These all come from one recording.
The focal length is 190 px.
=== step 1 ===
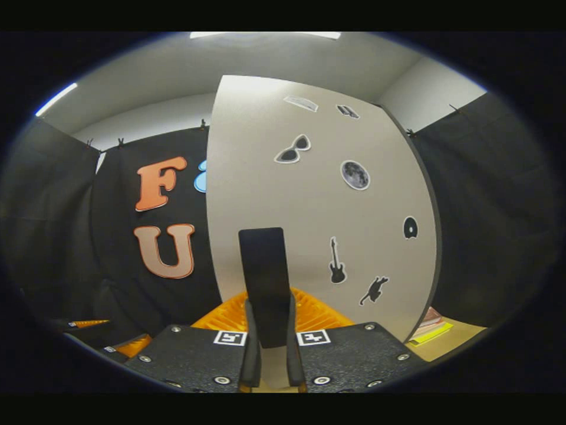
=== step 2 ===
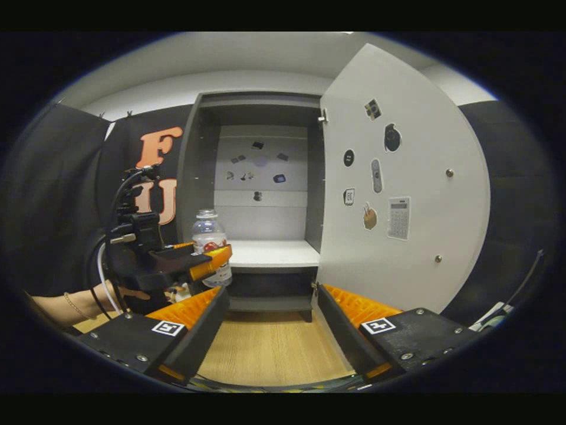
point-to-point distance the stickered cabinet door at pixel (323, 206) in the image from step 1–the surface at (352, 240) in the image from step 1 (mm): 56
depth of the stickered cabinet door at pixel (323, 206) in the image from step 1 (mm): 200
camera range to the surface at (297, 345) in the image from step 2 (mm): 438
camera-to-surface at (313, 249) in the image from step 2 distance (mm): 663
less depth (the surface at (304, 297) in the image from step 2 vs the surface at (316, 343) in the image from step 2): surface at (316, 343) in the image from step 2
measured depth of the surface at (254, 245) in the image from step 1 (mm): 128
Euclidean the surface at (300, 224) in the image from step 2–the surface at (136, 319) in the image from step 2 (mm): 841
